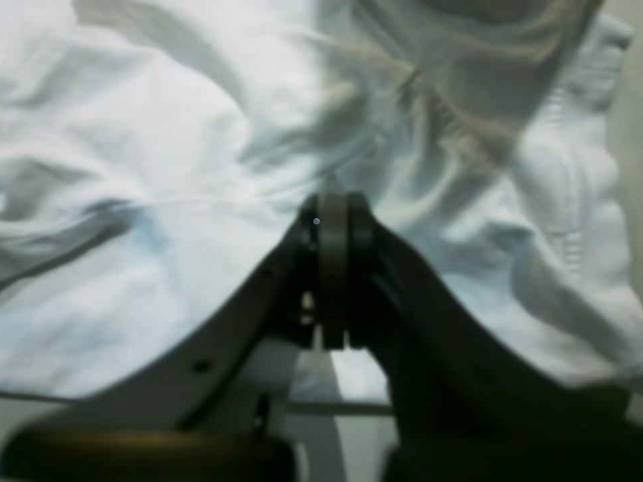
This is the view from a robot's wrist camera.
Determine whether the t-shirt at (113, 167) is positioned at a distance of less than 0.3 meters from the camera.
yes

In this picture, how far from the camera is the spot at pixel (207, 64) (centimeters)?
21.0 centimeters

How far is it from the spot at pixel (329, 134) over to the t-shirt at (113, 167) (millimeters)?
118 millimeters

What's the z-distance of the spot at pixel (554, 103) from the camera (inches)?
7.0 inches

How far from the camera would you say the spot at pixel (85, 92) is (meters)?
0.217 meters

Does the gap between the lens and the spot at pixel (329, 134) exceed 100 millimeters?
yes

